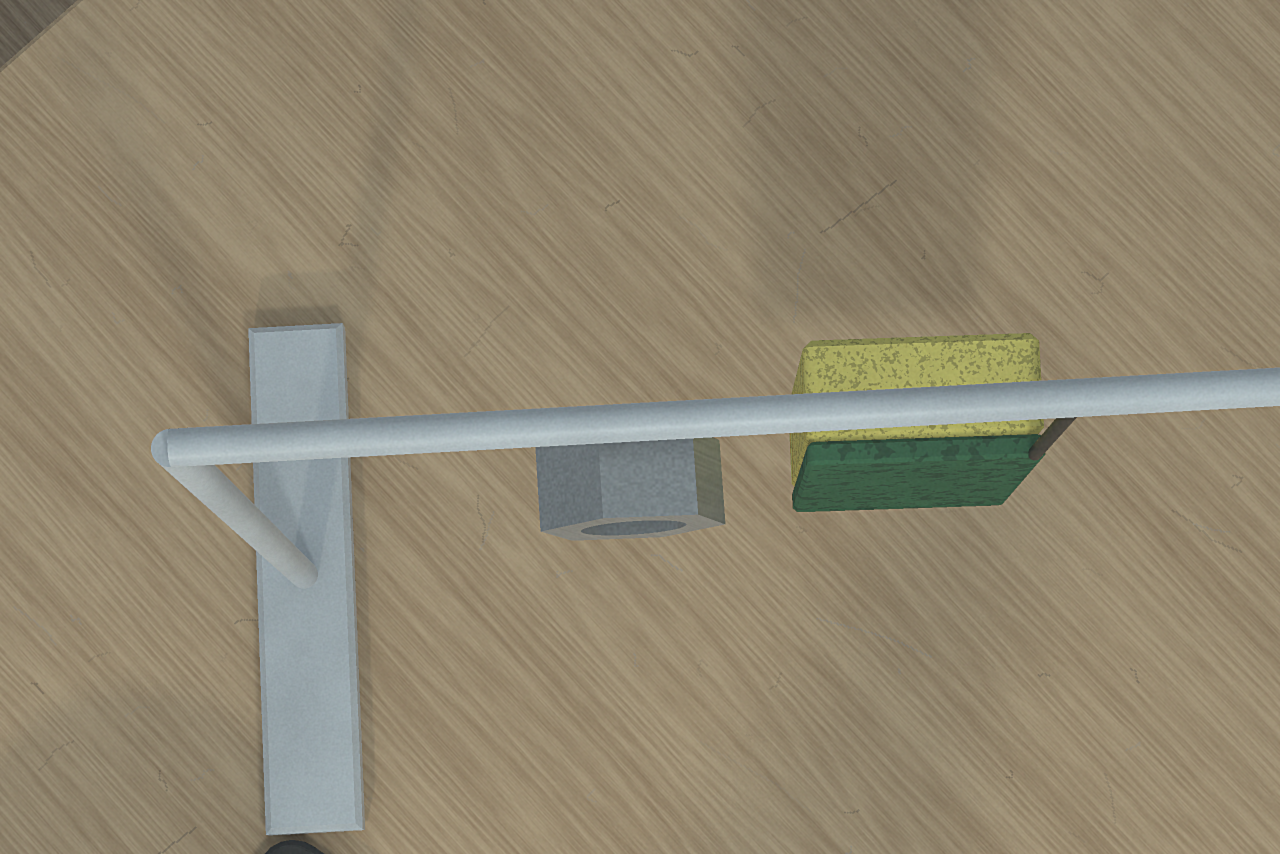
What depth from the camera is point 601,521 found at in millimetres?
658

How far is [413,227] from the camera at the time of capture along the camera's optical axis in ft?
3.054

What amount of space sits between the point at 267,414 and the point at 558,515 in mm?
265

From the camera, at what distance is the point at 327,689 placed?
2.936 ft

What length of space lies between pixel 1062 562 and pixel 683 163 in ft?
0.582

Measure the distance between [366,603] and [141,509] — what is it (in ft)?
0.256

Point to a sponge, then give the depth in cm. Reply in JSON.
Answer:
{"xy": [913, 451], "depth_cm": 72.9}

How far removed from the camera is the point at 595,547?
35.99 inches

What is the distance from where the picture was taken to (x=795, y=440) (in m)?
0.789

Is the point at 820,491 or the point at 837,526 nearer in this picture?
the point at 820,491

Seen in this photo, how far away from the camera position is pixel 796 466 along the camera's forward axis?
2.586ft

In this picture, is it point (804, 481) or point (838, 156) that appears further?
point (838, 156)

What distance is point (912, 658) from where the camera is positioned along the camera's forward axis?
2.980ft

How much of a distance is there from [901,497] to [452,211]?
0.210 metres

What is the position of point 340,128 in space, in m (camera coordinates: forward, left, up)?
(0.936, 0.098, 0.097)

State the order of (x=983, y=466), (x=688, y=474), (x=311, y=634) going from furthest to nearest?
(x=311, y=634) → (x=983, y=466) → (x=688, y=474)

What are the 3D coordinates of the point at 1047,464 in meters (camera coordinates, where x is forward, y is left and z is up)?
(0.918, -0.130, -0.012)

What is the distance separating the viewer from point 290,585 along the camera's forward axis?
0.900 m
